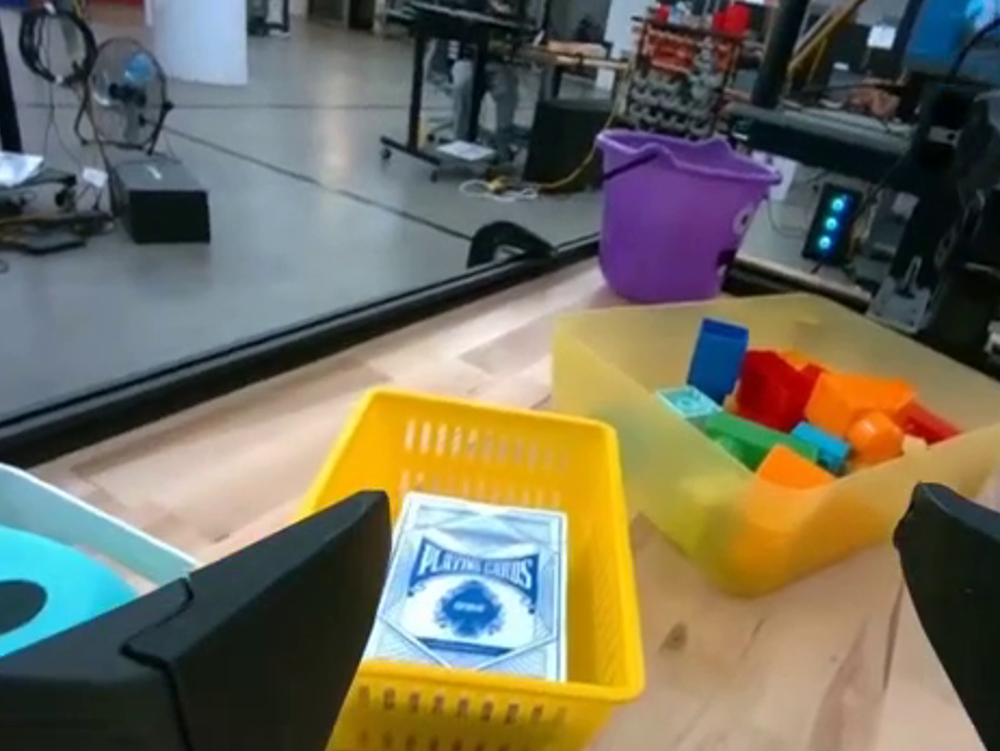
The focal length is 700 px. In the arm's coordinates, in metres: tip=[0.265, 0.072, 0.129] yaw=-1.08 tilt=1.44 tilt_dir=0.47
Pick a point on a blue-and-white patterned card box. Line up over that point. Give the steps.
Blue-and-white patterned card box: at (468, 594)
Going straight down, the gripper lands: below the picture
Error right in the picture ≈ -0.030 m
Error up in the picture ≈ 0.091 m
Picture right, in the arm's axes = (cos(yaw), sin(yaw)) = (cos(-1.08), sin(-1.08)) = (0.471, -0.882)
Picture up, in the arm's axes = (-sin(yaw), cos(yaw)) = (0.882, 0.471)
Move = error right × picture right + error up × picture up = -0.030 × (0.471, -0.882) + 0.091 × (0.882, 0.471) = (0.066, 0.069) m
New position = tip + move = (0.265, 0.072) + (0.066, 0.069) = (0.331, 0.141) m
Distance to move = √(0.066² + 0.069²) = 0.095 m
Lined up to begin with (within 0.02 m)? 0.095 ≥ 0.02, so no
